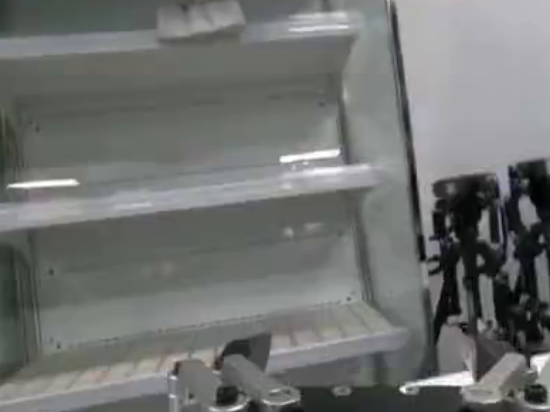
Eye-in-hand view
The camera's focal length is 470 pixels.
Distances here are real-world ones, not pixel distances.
direct distance the spot at (435, 37)–the spot at (513, 3)	0.35 meters
depth to the spot at (274, 20)	1.02 meters
depth of the spot at (241, 54)	1.10 meters
sensor-to-spot at (145, 10) distance	1.38 meters
camera depth of the spot at (435, 37)	1.63 meters
